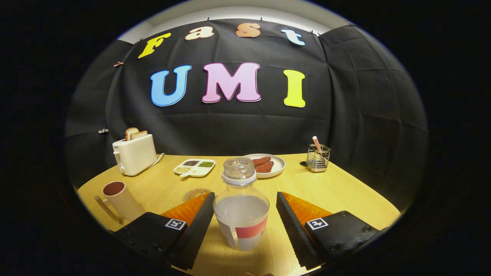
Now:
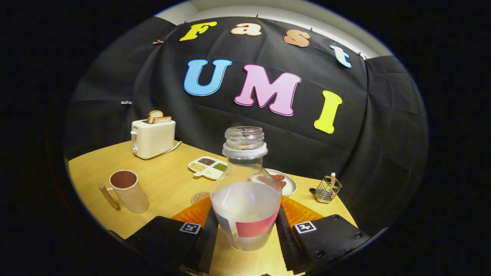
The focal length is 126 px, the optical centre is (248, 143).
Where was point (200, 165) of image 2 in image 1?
[185, 168]
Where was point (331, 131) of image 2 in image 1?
[303, 104]
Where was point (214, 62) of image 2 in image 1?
[174, 70]
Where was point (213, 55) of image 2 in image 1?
[172, 64]
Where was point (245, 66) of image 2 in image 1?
[205, 67]
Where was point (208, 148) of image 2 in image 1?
[190, 153]
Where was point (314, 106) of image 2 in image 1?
[279, 86]
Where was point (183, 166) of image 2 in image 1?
[169, 173]
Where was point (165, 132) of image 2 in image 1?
[145, 146]
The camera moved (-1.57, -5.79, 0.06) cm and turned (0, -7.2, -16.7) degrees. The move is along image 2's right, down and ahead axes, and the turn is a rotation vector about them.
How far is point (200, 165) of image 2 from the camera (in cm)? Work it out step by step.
Same point in image 1: (185, 168)
Lens distortion: too large to triangulate
Estimated depth ≈ 43.9 cm
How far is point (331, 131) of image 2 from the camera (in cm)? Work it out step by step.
Same point in image 1: (303, 104)
Lens distortion: too large to triangulate
Estimated depth ≈ 64.9 cm
